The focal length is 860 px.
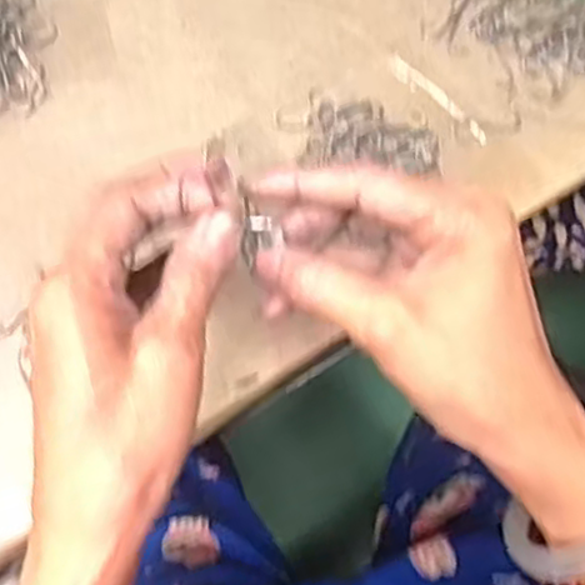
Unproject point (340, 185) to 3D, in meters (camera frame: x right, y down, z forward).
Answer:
(0.016, -0.036, 0.285)

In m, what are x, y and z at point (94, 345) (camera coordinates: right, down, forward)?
(-0.060, 0.016, 0.258)

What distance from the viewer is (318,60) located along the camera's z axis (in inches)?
17.99

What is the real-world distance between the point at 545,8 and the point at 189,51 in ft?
0.656

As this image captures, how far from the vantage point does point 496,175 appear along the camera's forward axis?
1.486 ft

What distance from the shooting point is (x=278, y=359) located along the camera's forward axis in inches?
16.78

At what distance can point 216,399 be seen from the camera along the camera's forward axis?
418 millimetres

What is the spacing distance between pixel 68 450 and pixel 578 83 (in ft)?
1.141

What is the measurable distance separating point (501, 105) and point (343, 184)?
21.3cm

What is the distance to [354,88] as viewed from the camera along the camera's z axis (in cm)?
45.5

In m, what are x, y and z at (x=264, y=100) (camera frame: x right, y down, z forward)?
(-0.015, -0.103, 0.450)

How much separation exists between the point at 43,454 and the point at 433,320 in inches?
5.06

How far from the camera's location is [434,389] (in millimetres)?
284

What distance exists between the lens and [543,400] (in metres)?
0.286

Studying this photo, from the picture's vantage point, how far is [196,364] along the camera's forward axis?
0.272 m

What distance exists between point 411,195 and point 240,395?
0.173 m

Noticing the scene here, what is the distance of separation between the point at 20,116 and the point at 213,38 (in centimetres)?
11.2

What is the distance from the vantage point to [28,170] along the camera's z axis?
1.416ft
